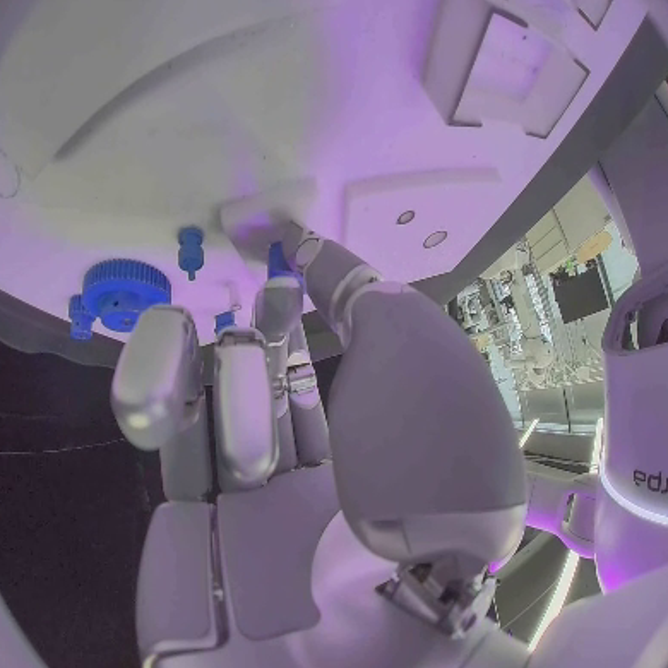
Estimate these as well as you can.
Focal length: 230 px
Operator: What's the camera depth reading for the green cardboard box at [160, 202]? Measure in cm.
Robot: no green cardboard box in view
Operator: Estimate the distance that separates the surface at [425, 280] and the surface at [463, 269]. Measure in cm.
Robot: around 6.7 centimetres
Operator: Is the small blue peg at [190, 242] nearer the camera than the surface at [511, 202], or is it the reverse?
Robot: the small blue peg at [190, 242]
Operator: Estimate how far from the lens the surface at [167, 202] is. Measure in cm.
Robot: around 8.3 centimetres
